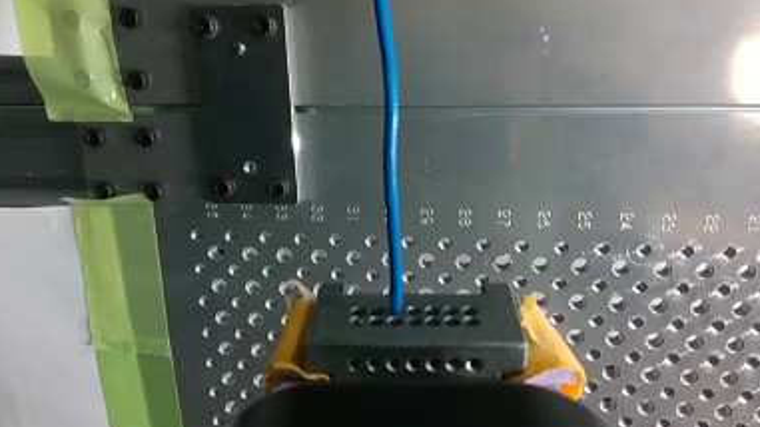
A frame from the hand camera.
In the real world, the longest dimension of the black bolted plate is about 9.7 centimetres.
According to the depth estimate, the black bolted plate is 30.7 centimetres from the camera.
